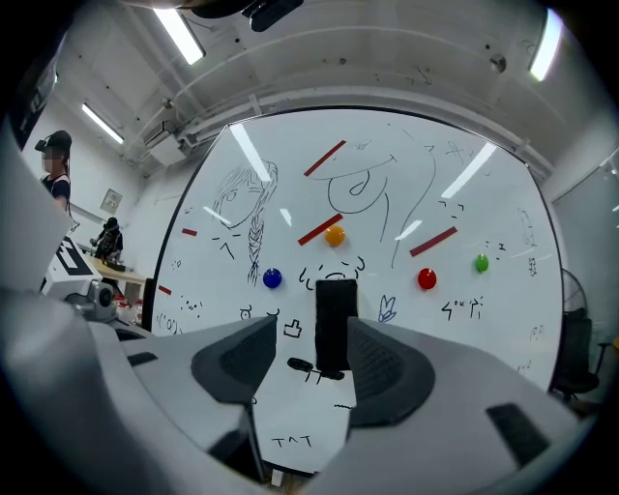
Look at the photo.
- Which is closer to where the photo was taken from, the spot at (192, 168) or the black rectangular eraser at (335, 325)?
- the black rectangular eraser at (335, 325)
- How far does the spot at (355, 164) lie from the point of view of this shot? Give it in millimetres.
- 256 millimetres
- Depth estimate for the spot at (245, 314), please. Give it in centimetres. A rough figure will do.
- 21 centimetres
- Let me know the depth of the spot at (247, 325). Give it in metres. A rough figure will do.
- 0.08 metres
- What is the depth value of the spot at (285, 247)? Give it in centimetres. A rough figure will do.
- 23 centimetres
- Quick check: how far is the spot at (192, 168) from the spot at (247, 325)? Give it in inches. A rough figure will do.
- 115 inches
